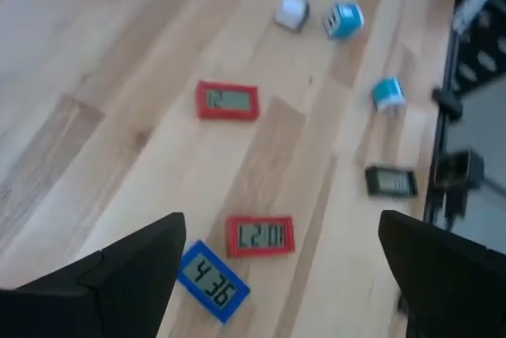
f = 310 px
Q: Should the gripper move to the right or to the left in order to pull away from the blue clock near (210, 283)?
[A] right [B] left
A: A
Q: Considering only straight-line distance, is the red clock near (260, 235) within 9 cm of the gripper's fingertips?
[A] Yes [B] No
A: B
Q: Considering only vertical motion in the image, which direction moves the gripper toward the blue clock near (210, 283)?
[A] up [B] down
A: B
